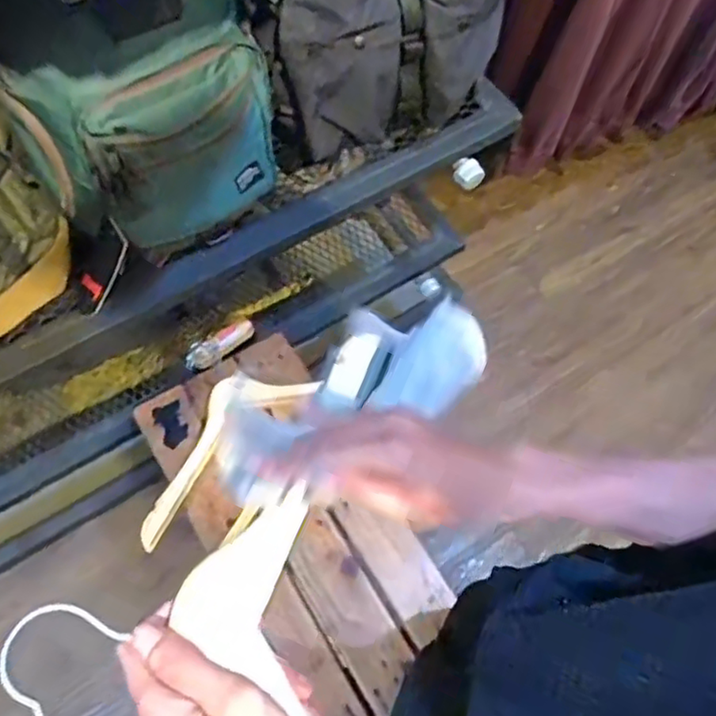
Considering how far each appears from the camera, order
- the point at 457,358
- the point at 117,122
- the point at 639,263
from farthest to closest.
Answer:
the point at 639,263 > the point at 117,122 > the point at 457,358

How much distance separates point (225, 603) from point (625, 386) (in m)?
1.540

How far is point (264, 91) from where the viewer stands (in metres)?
0.737

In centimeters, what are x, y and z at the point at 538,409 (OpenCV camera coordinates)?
(48.5, 13.7, 168.9)

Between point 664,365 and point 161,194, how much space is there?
4.572 feet

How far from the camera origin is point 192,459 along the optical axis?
971 millimetres

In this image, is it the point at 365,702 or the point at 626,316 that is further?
the point at 626,316

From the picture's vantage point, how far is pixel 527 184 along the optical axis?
1709 millimetres

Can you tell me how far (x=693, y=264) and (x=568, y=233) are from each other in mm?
408

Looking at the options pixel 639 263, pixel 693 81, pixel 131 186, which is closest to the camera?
pixel 131 186

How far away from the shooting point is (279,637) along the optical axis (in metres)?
0.897

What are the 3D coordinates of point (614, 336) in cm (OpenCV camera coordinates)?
(66.8, -5.8, 162.8)

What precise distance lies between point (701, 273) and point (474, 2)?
1315 mm

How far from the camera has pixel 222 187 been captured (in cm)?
78.3

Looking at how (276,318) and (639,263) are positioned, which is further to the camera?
(639,263)

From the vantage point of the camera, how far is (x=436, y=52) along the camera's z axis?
30.64 inches

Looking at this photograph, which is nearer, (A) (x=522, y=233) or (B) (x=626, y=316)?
(B) (x=626, y=316)

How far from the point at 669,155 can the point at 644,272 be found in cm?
36.6

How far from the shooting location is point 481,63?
0.898 meters

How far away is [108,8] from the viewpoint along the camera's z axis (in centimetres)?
58.5

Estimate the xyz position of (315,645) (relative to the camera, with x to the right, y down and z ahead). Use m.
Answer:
(-0.058, 0.401, 0.898)

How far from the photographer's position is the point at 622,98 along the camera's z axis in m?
1.604

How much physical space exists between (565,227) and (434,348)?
49.81 inches
